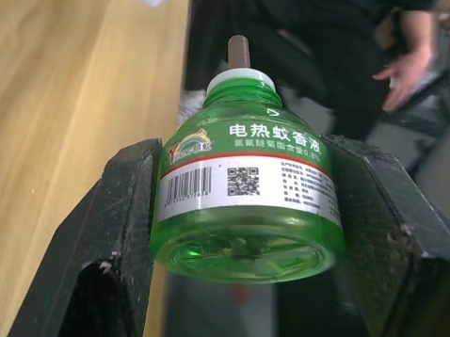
Towing the white cap at 242,72 and the green liquid bottle at 246,213 away from the lens together, is the green liquid bottle at 246,213 the trailing one?
yes
First claim: the green liquid bottle at 246,213 is closer to the camera than the white cap at 242,72. Second claim: the white cap at 242,72 is closer to the camera than the green liquid bottle at 246,213. Which should be rejected, the second claim or the first claim?
the second claim
